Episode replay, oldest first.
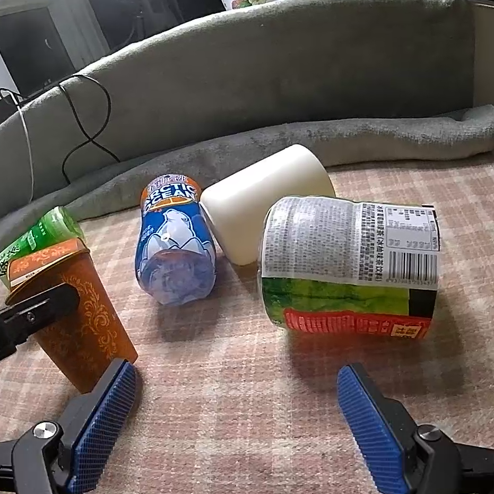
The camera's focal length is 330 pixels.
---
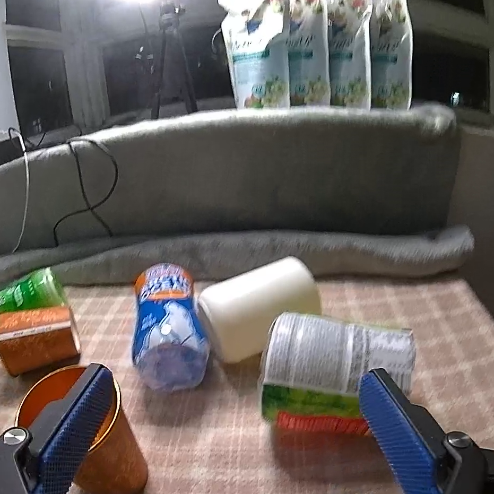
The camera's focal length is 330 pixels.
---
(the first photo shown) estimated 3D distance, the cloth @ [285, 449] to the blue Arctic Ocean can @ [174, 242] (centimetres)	15.3
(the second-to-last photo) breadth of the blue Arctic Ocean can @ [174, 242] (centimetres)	5.7
